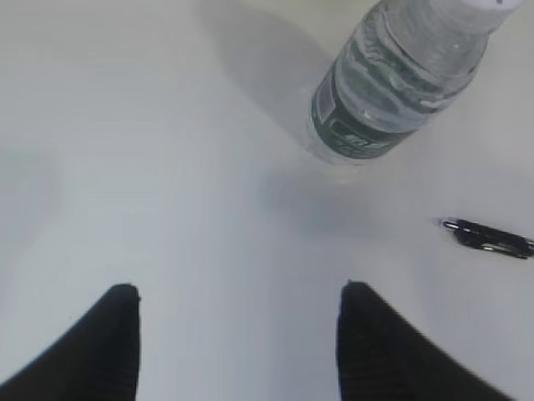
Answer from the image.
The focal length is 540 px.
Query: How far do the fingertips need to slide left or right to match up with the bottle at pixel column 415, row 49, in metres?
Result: 0.074m right
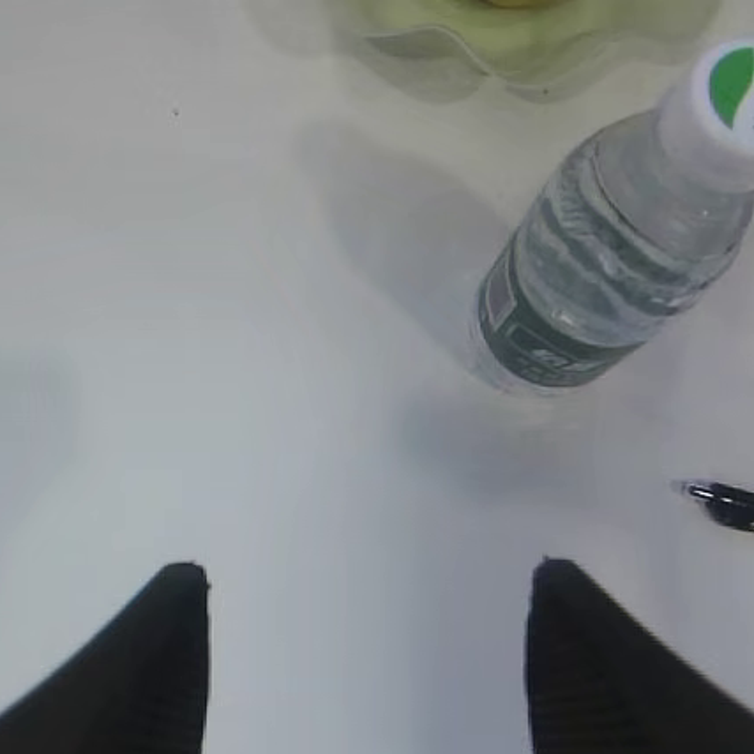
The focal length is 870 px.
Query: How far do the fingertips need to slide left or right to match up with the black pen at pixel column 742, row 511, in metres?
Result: 0.151m right
